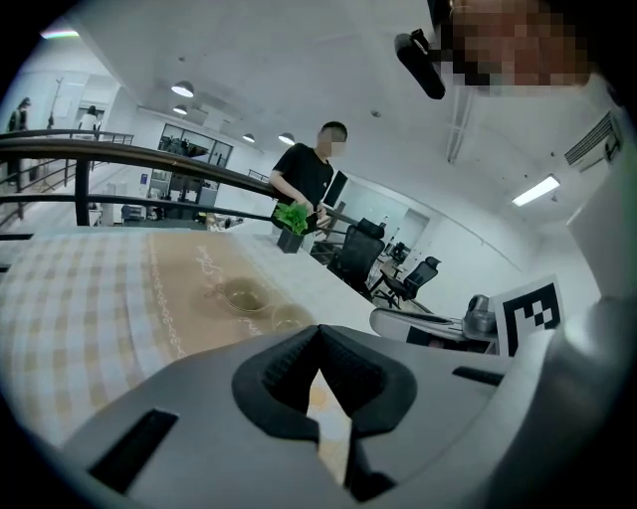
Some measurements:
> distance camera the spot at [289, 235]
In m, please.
0.724 metres.
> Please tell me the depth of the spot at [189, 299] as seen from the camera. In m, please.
0.279 metres from the camera.
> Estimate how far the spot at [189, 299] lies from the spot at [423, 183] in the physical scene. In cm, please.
Somewhere around 385.1 centimetres.
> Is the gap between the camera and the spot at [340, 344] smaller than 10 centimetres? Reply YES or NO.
YES
